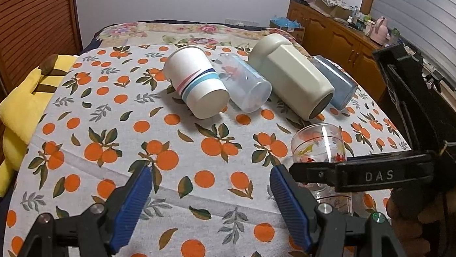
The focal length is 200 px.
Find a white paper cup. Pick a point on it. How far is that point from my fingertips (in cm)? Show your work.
Where the fingertips would meet: pixel (211, 167), depth: about 13.1 cm
White paper cup: pixel (189, 71), depth: about 24.7 cm
Ahead = object depth - fingertip depth = 24.7 - 13.1 = 11.6 cm
Right of the fingertips: about -2.8 cm
Down from the fingertips: about -9.0 cm
Straight-line distance = sqrt(ahead^2 + right^2 + down^2) = sqrt(11.6^2 + (-2.8)^2 + (-9.0)^2) = 14.9 cm
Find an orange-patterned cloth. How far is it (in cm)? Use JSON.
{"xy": [211, 251], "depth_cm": 14.4}
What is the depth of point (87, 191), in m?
0.164
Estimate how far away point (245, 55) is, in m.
0.427
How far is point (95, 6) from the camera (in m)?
1.635
